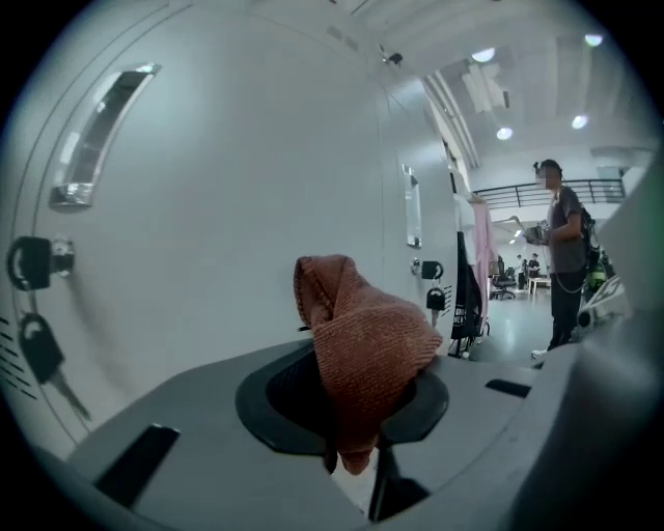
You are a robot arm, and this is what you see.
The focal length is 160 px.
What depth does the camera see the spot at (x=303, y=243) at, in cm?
9.5
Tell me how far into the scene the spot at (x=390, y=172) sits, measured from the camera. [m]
0.150
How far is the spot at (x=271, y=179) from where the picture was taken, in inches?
3.2
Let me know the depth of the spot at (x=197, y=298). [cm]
6.2
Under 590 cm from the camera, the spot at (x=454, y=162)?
yep
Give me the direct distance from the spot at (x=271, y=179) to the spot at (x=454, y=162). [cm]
497.6
